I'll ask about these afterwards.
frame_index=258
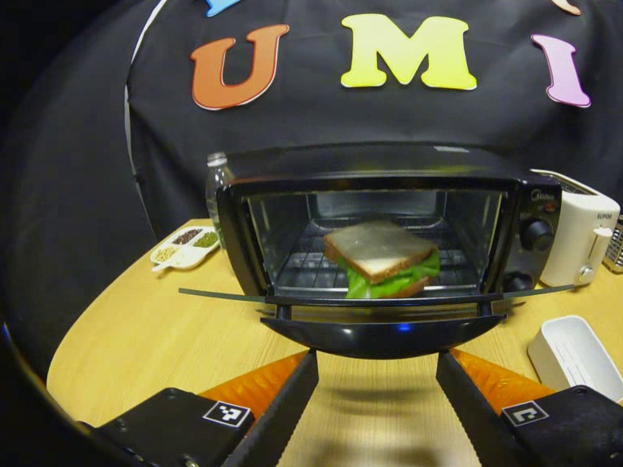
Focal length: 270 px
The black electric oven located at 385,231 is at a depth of 289 mm.
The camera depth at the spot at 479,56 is 382 mm.
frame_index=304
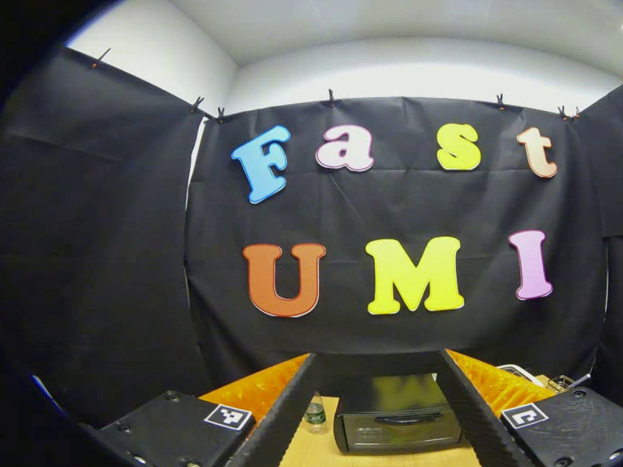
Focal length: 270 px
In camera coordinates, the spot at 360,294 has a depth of 784 mm.
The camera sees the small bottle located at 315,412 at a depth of 468 mm.
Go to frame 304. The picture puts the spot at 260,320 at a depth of 835 mm.
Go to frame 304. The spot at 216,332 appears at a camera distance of 871 mm.
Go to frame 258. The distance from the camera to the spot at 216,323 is 302 mm.
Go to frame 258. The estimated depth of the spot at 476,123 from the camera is 454 mm.
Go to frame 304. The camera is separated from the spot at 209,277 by 890 mm.
